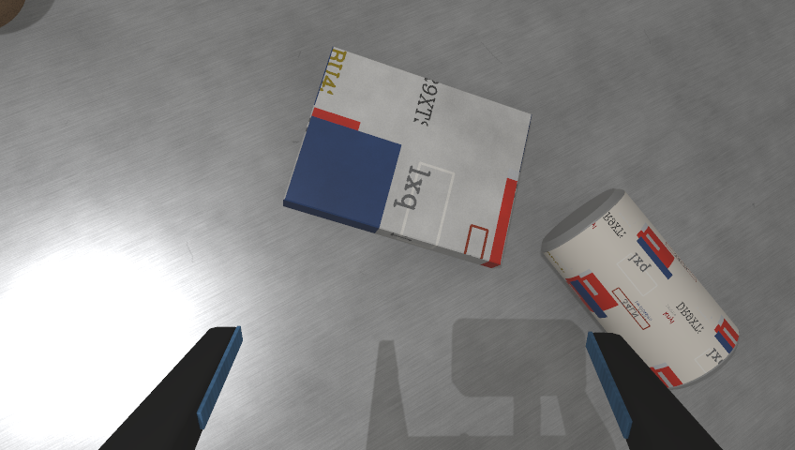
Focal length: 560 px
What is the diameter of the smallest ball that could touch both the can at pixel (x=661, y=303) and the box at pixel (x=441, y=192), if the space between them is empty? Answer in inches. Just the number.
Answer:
1.0
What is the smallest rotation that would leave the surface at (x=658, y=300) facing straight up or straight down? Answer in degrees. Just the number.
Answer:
21
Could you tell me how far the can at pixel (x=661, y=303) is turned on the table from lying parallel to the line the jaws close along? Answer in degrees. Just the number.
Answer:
49
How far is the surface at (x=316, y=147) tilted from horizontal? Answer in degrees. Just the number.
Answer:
0
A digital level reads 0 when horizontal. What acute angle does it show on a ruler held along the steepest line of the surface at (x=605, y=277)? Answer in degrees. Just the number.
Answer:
50
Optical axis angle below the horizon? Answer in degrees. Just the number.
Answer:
73
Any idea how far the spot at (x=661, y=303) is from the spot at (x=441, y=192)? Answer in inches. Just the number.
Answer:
6.0
